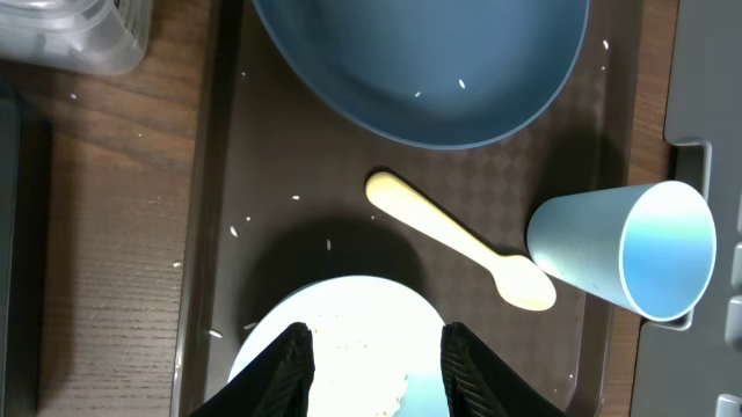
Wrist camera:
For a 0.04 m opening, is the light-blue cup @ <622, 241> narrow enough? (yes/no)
No
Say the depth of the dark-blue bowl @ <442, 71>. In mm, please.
About 245 mm
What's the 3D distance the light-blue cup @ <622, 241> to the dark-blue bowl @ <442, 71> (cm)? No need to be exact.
About 15 cm
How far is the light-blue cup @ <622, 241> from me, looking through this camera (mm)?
About 192 mm
